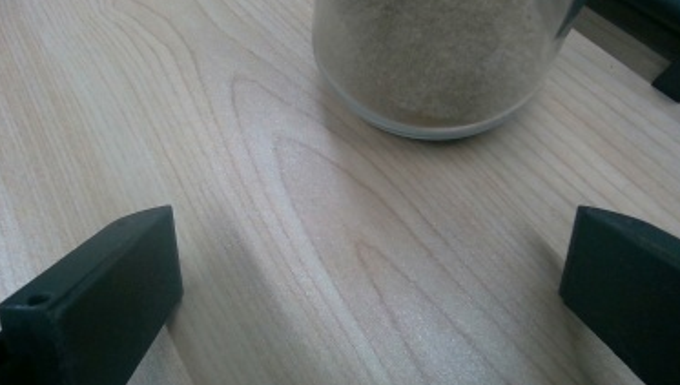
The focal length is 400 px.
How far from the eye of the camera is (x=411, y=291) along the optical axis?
0.334 feet

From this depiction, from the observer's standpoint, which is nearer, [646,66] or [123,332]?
[123,332]

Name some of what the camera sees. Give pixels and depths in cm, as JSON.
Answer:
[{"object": "tall jar", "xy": [442, 57], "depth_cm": 9.4}]

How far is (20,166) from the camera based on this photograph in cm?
11.9

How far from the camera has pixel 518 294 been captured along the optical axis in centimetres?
10.2

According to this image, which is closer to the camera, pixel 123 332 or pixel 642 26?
pixel 123 332

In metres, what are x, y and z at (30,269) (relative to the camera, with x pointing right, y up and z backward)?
(-0.083, -0.020, -0.104)

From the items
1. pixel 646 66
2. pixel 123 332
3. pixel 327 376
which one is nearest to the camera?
pixel 123 332

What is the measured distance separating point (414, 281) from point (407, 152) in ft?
0.132

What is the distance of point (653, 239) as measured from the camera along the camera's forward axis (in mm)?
67

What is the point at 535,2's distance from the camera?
85mm

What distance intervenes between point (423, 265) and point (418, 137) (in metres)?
0.038

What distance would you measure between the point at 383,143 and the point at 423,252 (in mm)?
37

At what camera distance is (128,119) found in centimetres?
12.7

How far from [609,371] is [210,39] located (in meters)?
0.157

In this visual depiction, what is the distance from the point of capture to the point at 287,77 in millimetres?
136

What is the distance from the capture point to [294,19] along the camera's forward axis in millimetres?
149

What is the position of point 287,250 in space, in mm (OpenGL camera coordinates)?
(-14, -16, -107)
